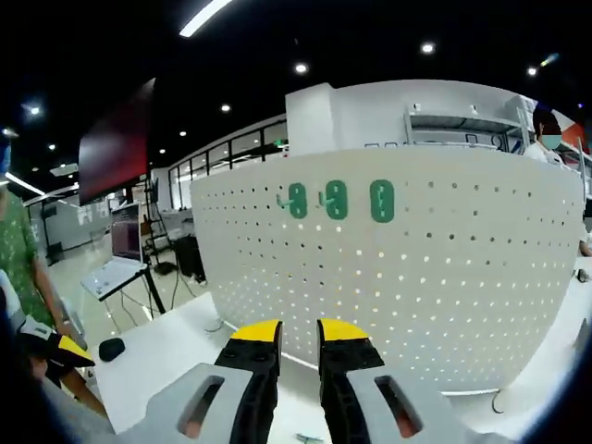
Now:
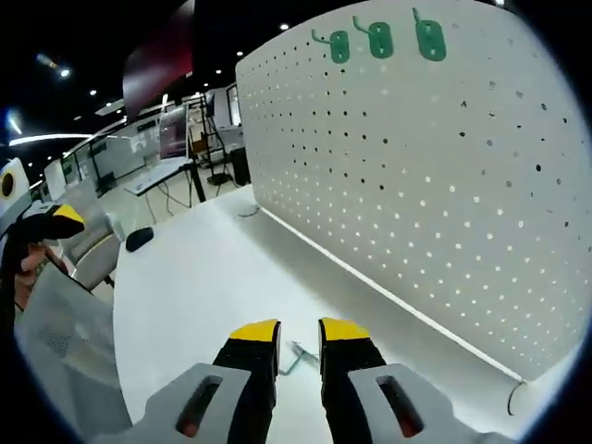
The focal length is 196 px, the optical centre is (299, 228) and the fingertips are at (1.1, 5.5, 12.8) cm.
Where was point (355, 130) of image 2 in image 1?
[314, 277]
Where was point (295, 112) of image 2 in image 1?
[255, 252]
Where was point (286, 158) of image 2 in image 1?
[248, 289]
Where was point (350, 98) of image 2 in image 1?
[307, 251]
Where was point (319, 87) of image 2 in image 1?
[278, 236]
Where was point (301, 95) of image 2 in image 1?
[260, 238]
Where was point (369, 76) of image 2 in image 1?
[325, 233]
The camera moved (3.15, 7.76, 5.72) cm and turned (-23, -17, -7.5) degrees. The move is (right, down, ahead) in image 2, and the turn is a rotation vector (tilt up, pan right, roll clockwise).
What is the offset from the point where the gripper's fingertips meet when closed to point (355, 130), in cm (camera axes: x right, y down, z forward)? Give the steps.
In image 1: (314, 277)
Lens distortion: too large to triangulate
Depth by eye ≈ 18.9 cm
Right of the camera ≈ 6.2 cm
Down from the camera ≈ -10.7 cm
Offset = (right, down, depth) − fingertips = (6.2, -10.7, 18.9) − (1.1, 5.5, 12.8) = (5.1, -16.2, 6.1) cm
Would closing now pinch that exact spot? no
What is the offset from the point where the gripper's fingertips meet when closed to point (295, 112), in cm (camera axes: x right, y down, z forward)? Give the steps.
In image 1: (255, 252)
Lens distortion: too large to triangulate
Depth by eye ≈ 24.6 cm
Right of the camera ≈ -0.5 cm
Down from the camera ≈ -16.8 cm
Offset = (right, down, depth) − fingertips = (-0.5, -16.8, 24.6) − (1.1, 5.5, 12.8) = (-1.6, -22.3, 11.8) cm
Would closing now pinch that exact spot? no
